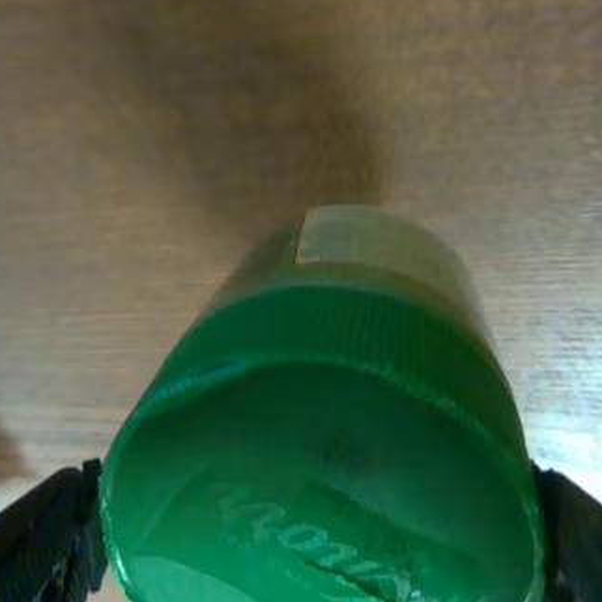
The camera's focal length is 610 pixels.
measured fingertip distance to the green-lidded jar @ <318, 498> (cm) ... 1.9
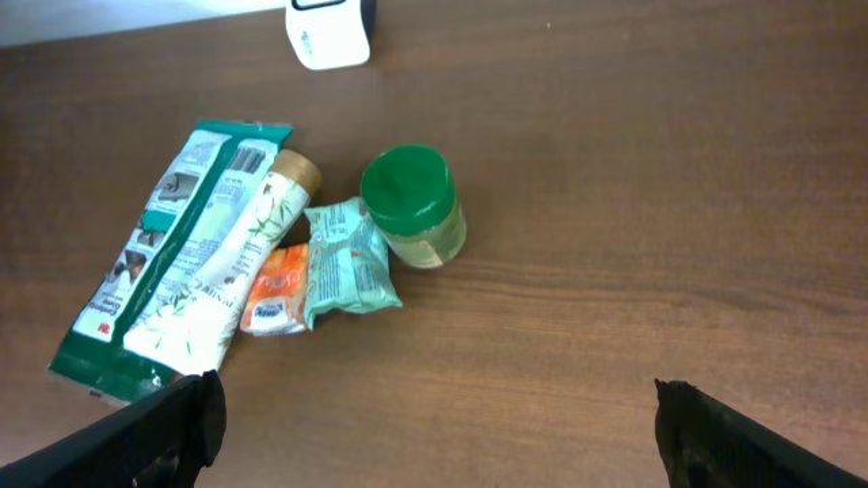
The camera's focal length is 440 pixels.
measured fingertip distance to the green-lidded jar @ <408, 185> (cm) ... 23.4
